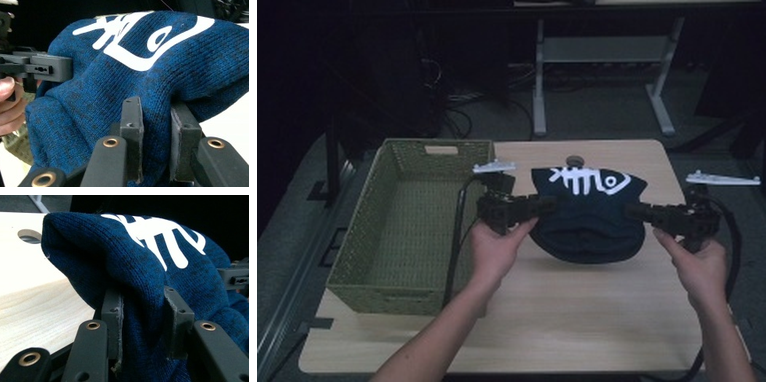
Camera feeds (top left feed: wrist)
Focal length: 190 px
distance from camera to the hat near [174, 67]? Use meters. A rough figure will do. Somewhere near 0.09 meters.
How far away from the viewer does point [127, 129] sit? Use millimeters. Point [127, 129] sits about 72 millimeters away.
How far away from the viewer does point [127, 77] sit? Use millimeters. Depth: 131 millimeters.
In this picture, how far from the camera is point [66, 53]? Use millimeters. It's roughly 198 millimeters from the lens.
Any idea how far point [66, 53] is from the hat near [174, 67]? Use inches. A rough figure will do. roughly 6 inches
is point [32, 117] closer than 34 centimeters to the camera yes
